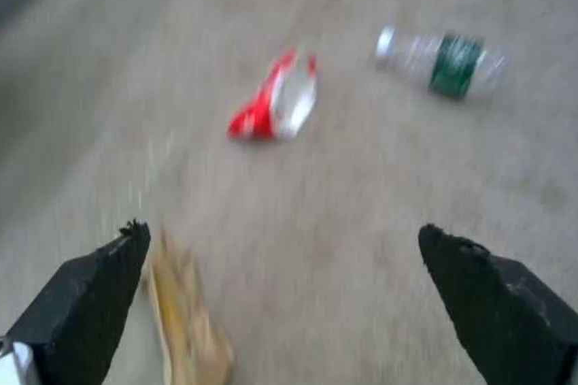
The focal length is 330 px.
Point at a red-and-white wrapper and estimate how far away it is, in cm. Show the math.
Position in the image: (279, 110)
Endpoints: (261, 87), (304, 120)
Apparent span = sqrt((304 - 261)^2 + (120 - 87)^2) = 54 px
Actual span: about 7.6 cm
Depth = focal length * actual span / apparent span = 330 * 7.6 / 54 = 46.4 cm
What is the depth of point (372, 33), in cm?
56.2
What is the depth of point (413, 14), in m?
0.58
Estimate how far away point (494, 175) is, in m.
0.44
